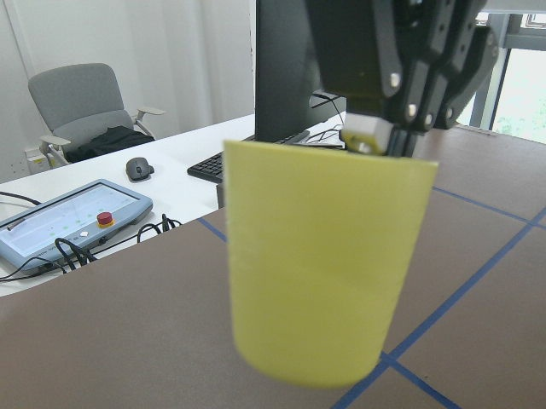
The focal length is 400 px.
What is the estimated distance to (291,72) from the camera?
0.878m

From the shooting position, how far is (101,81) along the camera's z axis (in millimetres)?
2029

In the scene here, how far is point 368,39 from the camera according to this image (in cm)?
16.4

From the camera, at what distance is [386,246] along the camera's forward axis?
175 millimetres

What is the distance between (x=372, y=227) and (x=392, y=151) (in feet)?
0.141

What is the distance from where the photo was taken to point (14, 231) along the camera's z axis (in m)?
0.810

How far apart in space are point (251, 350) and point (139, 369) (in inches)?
10.88

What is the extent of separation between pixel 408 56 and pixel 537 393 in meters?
0.390

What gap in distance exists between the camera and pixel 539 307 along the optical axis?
0.493m

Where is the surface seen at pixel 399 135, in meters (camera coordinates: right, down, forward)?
(0.060, -0.034, 0.188)

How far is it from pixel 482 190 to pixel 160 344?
639mm

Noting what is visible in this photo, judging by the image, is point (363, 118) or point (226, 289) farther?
point (226, 289)

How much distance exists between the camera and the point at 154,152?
4.088 feet

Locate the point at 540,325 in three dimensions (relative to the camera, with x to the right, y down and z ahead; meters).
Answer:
(0.317, 0.142, 0.467)

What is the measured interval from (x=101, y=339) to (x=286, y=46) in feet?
2.158

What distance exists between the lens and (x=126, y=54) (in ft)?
7.669

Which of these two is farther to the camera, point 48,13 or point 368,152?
point 48,13

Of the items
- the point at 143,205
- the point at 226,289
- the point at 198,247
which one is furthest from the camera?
the point at 143,205

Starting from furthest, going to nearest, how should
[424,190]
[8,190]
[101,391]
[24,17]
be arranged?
1. [24,17]
2. [8,190]
3. [101,391]
4. [424,190]

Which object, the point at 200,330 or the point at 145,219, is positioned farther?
the point at 145,219

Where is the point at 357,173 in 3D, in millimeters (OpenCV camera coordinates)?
(34, -13, 158)

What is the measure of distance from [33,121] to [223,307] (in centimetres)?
214.2

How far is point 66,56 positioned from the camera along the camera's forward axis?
213.4cm
